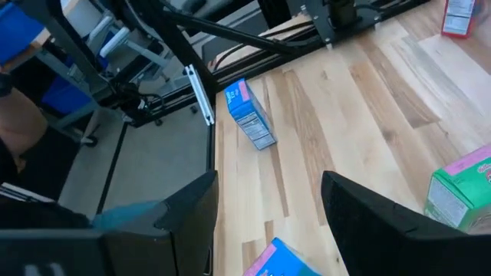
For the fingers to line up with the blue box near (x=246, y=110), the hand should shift 1.5 centimeters left.
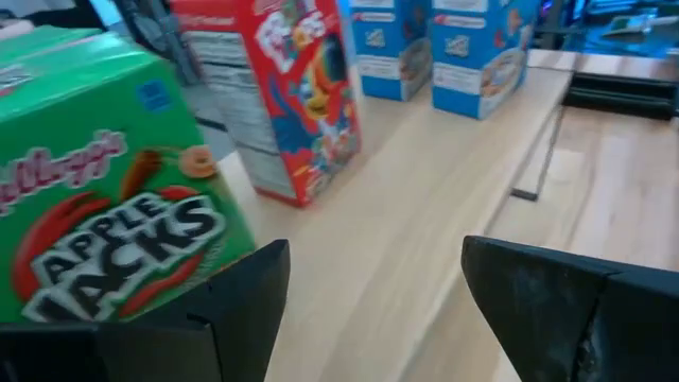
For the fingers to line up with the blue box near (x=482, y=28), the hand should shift 7.6 centimeters right.
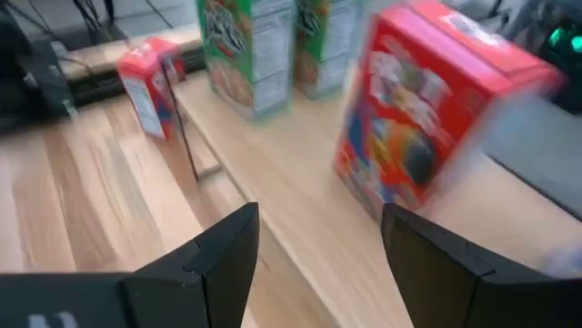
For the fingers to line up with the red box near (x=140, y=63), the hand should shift 19.9 centimeters left.
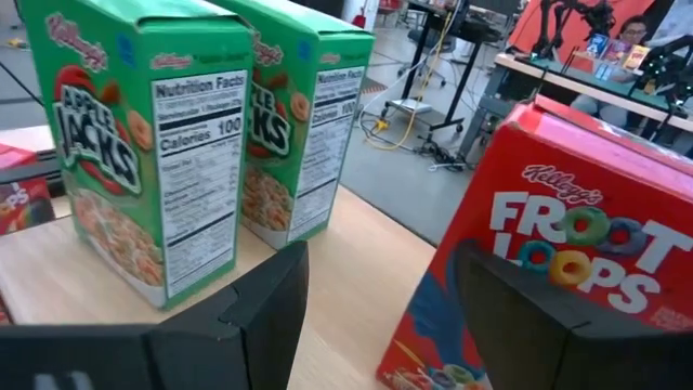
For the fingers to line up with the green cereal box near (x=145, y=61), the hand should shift 6.8 centimeters left.
